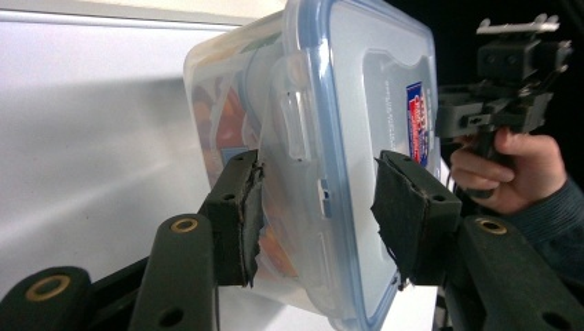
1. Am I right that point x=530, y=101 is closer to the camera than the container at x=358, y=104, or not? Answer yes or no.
No.
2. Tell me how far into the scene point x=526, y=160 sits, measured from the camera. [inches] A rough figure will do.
11 inches.
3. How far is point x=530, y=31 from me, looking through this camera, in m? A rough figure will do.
0.25 metres.
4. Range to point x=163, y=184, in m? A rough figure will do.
0.17 metres.
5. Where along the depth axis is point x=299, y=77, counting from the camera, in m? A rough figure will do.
0.08 metres.
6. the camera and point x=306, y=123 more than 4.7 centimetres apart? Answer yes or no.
Yes.
